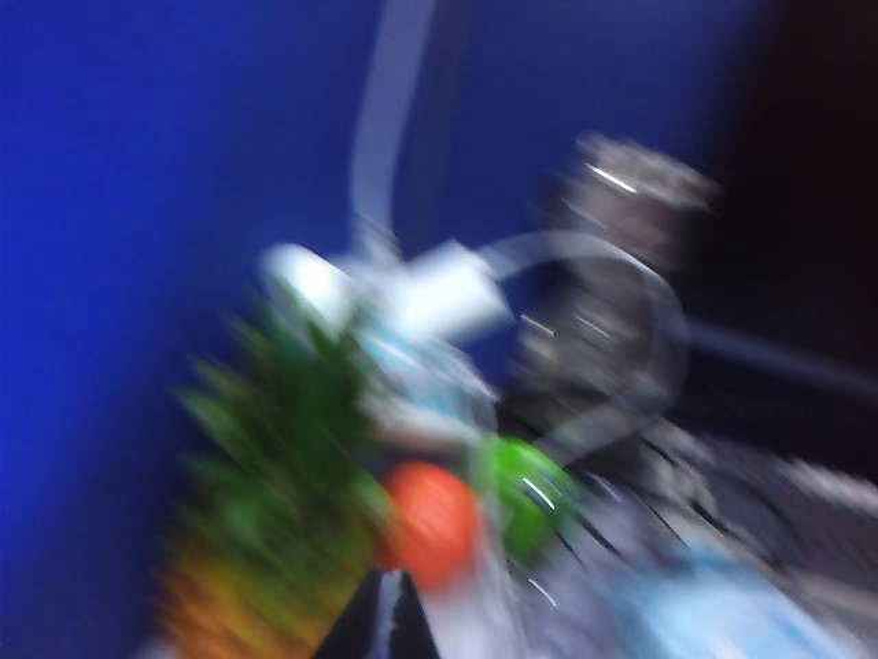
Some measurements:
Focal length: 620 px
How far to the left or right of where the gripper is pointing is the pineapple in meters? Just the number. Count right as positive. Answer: -0.07
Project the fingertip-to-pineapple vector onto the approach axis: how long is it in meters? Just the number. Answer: 0.13
